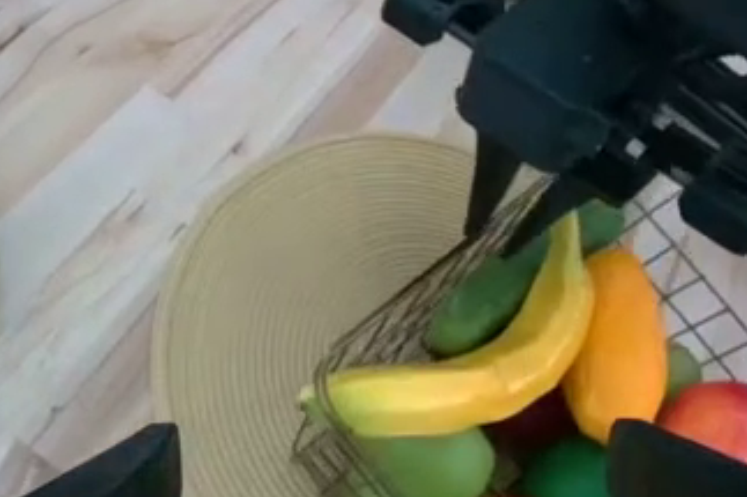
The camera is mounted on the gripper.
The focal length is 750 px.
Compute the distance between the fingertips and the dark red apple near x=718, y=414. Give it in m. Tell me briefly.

Around 0.339 m, I'd say.

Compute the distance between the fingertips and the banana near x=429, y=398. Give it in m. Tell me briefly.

Around 0.237 m, I'd say.

